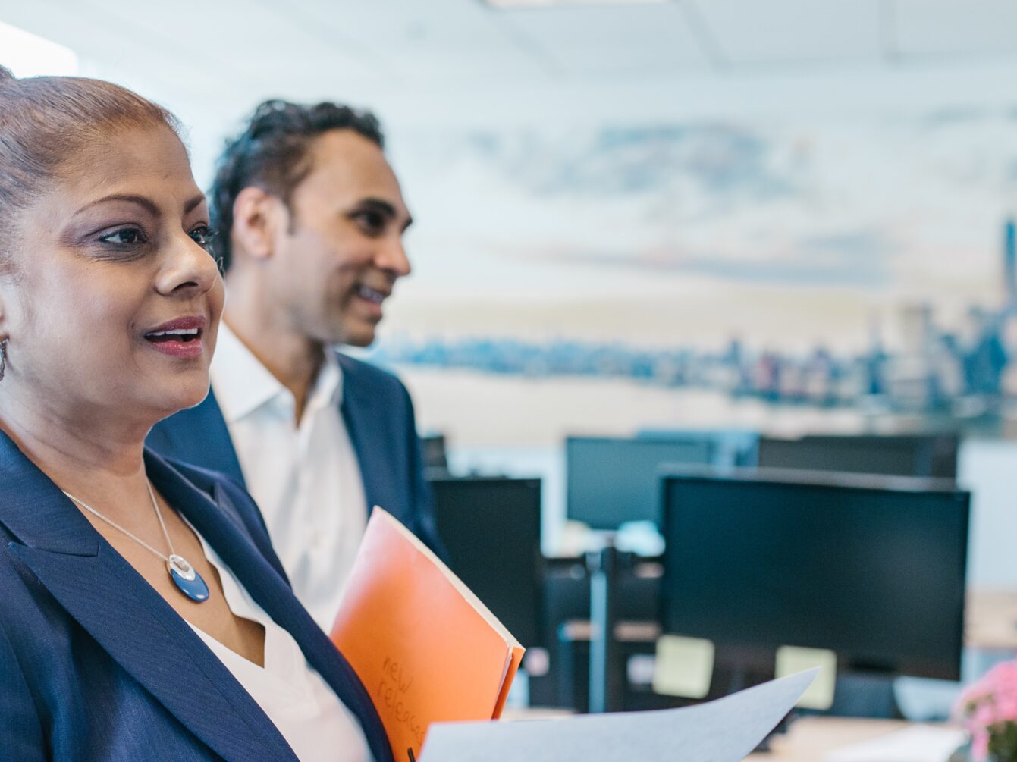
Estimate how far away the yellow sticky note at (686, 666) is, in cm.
271.9
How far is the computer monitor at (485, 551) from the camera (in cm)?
328.7
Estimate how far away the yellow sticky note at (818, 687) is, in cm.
262.5
